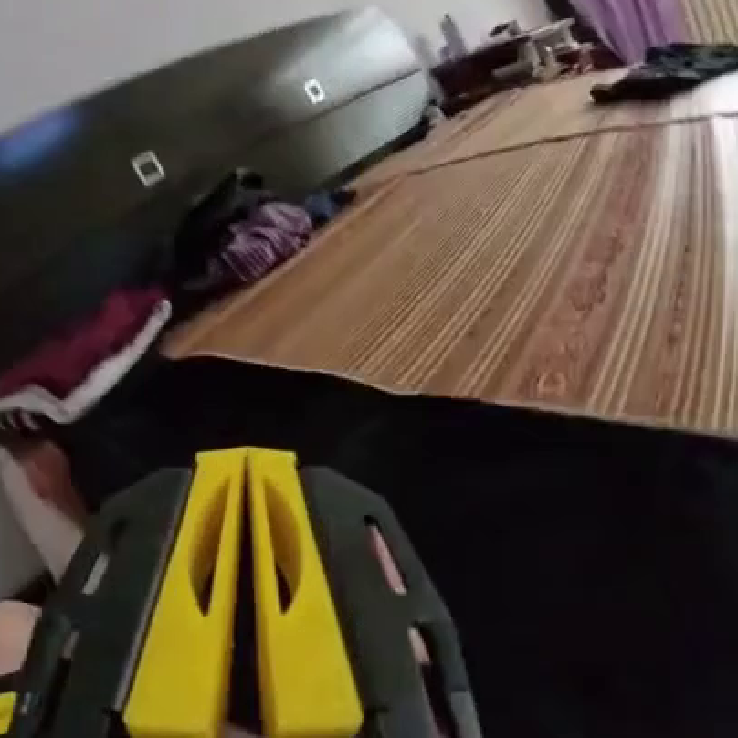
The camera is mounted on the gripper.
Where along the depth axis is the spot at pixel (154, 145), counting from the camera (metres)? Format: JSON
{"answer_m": 1.53}
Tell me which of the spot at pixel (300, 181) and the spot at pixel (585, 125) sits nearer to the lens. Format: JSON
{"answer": "spot at pixel (585, 125)"}
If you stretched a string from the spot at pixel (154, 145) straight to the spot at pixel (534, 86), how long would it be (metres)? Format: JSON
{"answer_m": 1.83}
